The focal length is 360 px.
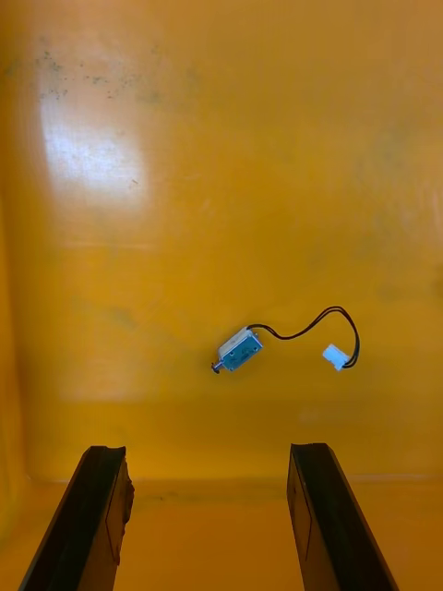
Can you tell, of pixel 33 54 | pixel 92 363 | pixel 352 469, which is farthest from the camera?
pixel 352 469

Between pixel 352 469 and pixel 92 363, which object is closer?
pixel 92 363

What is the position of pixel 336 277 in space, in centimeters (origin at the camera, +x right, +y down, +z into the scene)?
(6.2, -0.5, 18.3)

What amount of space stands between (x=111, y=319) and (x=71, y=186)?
0.211 feet

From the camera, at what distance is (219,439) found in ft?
0.661

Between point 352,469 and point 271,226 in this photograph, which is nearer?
point 271,226

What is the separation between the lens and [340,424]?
206mm

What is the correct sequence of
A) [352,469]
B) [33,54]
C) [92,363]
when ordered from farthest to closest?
[352,469] → [92,363] → [33,54]

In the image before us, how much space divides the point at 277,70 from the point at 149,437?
0.191 meters

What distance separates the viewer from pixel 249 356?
0.179 m

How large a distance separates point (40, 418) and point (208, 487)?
100 mm

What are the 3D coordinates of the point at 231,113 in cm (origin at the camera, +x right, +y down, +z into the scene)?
(0.8, -7.6, 15.9)

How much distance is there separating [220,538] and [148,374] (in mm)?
88

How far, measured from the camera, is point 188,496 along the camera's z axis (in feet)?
0.659

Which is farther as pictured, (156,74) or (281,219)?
(281,219)

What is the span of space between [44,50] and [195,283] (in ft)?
0.385

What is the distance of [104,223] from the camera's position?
0.167m

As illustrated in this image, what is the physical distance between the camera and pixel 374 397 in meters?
0.203

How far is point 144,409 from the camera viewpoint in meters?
0.193

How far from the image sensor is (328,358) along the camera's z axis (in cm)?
19.4

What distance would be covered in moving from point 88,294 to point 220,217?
0.240ft

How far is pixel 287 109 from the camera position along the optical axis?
6.31 inches

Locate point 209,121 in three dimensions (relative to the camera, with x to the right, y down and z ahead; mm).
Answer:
(-1, -73, 159)
